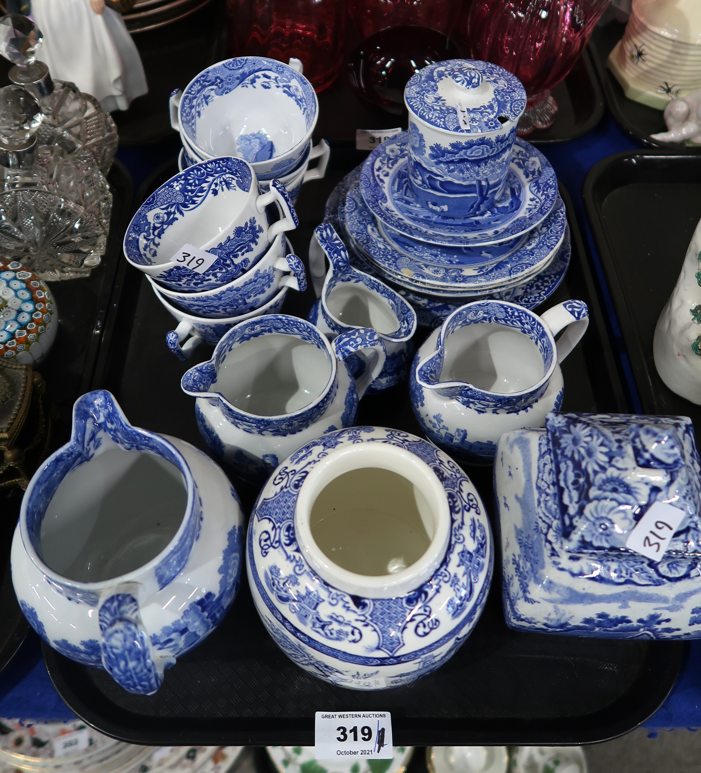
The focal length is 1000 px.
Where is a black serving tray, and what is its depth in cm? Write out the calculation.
Location: (261, 670)
Edges: (94, 383), (627, 730)
Apparent span = √((627 - 94)² + (730 - 383)²) = 636 px
True span ≈ 39.0 cm
Depth = focal length · true span / apparent span = 1000 · 39.0 / 636 = 61.3 cm
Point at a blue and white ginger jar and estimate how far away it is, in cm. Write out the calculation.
Location: (366, 603)
Edges: (357, 427), (380, 689)
Apparent span = √((380 - 357)² + (689 - 427)²) = 263 px
True span ≈ 13.9 cm
Depth = focal length · true span / apparent span = 1000 · 13.9 / 263 = 52.9 cm
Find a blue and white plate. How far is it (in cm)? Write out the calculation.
Location: (450, 274)
Edges: (349, 236), (547, 262)
Apparent span = √((547 - 349)² + (262 - 236)²) = 200 px
True span ≈ 13.8 cm
Depth = focal length · true span / apparent span = 1000 · 13.8 / 200 = 69.0 cm
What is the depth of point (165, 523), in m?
0.617
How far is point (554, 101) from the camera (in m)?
0.884
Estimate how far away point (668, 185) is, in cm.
85.1
